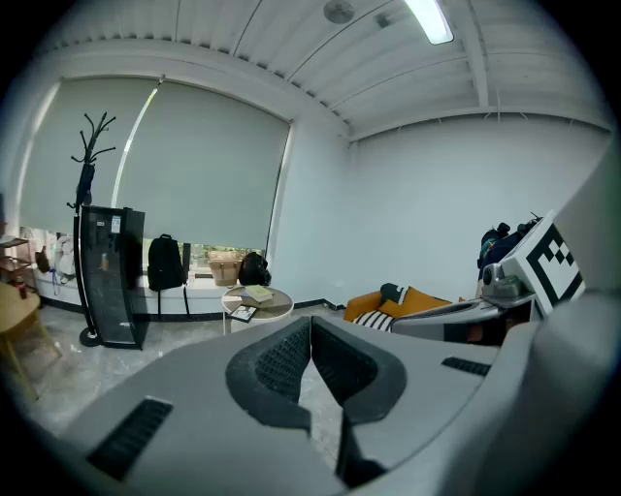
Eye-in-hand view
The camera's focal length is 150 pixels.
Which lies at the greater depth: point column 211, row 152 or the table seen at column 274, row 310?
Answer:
Point column 211, row 152.
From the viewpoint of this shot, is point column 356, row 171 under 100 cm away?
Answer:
No.
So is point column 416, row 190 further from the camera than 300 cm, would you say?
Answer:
No.
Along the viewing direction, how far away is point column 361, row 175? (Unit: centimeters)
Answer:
About 215.5 cm.
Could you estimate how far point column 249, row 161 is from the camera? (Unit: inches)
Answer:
About 63.1 in.
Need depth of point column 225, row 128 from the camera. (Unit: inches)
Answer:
About 52.4 in.
